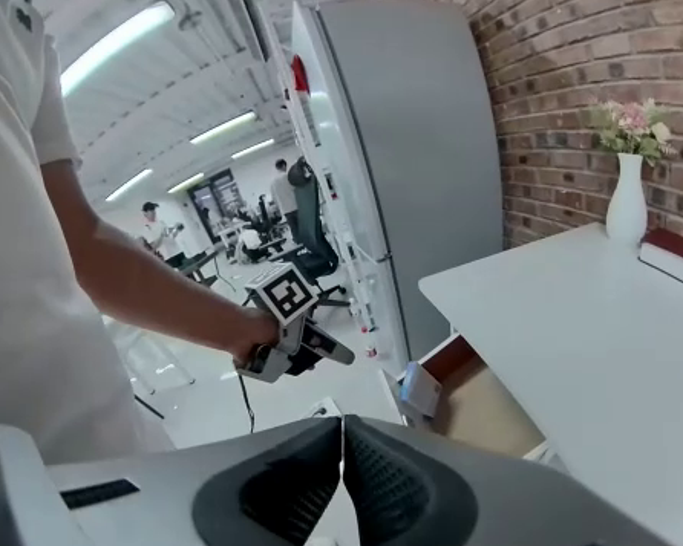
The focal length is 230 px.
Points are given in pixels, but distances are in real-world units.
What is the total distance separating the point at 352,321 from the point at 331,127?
4.398ft

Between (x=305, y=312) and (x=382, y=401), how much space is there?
973 millimetres

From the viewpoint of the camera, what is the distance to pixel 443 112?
2.208 ft

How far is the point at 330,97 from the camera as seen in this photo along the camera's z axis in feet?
2.027

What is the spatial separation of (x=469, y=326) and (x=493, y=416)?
249 mm

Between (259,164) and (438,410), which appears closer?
(438,410)

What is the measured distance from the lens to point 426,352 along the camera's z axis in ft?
3.373

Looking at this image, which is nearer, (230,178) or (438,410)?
(438,410)

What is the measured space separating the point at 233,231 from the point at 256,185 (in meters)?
1.077

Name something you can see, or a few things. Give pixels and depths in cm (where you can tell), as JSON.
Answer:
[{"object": "drawer", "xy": [490, 407], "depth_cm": 39.6}, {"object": "vase", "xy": [628, 199]}]

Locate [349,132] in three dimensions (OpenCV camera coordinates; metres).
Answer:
(0.025, -0.428, 0.660)

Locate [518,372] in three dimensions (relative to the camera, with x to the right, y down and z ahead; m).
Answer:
(0.221, 0.118, 0.231)

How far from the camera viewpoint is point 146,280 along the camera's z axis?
23.3 centimetres

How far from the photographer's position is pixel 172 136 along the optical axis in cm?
357.0

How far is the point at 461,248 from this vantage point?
862 millimetres

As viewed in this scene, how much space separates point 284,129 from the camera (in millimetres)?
4334

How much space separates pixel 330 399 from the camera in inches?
44.52

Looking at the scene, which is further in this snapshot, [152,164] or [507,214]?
[152,164]
